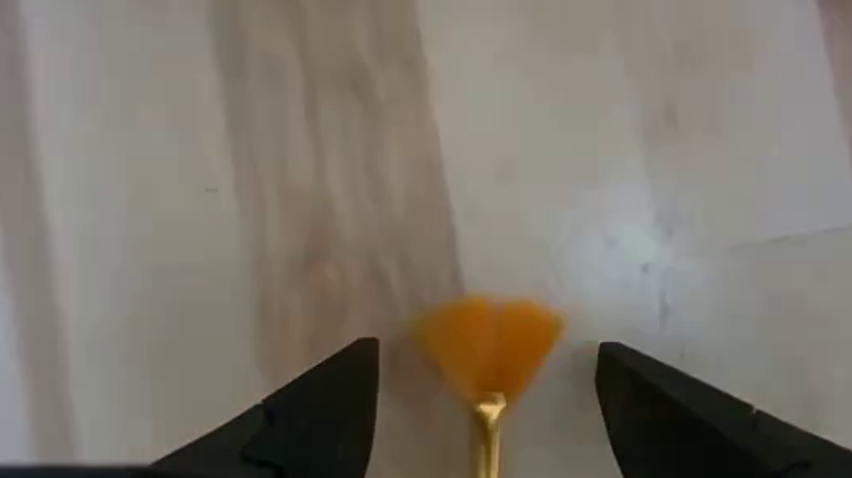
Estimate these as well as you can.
(1) Quick one: depth of the orange-tipped brush located at 487,349?
Solution: 0.107 metres
(2) Before approaching the orange-tipped brush located at 487,349, how far must I move horizontally and vertically to be lined up?
Solution: left 0.001 metres, up 0.003 metres
